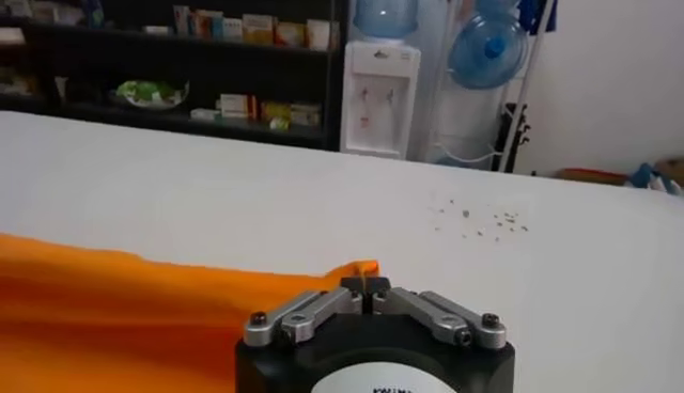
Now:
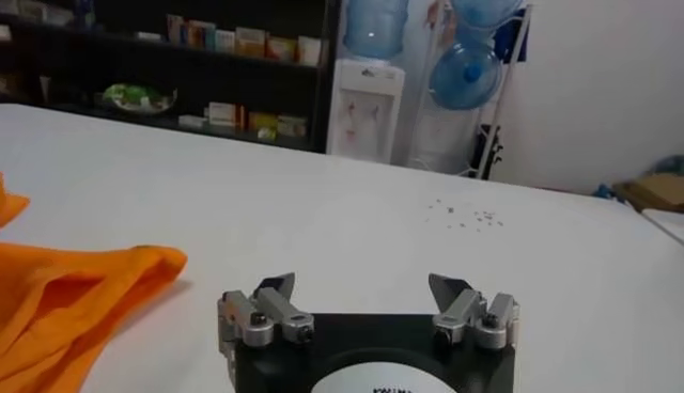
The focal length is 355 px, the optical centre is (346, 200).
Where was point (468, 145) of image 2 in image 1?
[492, 126]
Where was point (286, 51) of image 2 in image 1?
[296, 36]
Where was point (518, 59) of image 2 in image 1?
[547, 29]
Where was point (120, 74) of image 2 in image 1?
[133, 70]
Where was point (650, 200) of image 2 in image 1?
out of view
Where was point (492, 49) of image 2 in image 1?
[516, 20]
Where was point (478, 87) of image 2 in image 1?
[501, 63]
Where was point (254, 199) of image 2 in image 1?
[241, 210]
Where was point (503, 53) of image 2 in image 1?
[530, 24]
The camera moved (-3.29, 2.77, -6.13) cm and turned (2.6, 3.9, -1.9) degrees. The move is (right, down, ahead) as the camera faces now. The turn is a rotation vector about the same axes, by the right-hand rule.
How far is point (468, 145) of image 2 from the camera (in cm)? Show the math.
In image 1: (492, 126)
Lens distortion: small
With the camera's turn undone = (492, 126) rotated by (-2.6, -3.9, 1.9) degrees = (465, 149)
Parallax in y = 149 − 145 = 4 px, too small to triangulate
Depth ≈ 190.9 cm
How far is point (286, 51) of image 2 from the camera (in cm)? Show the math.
In image 1: (296, 36)
Lens distortion: small
With the camera's turn undone = (296, 36) rotated by (-2.6, -3.9, 1.9) degrees = (278, 51)
Parallax in x = 278 − 286 = -8 px, too small to triangulate
Depth ≈ 169.6 cm
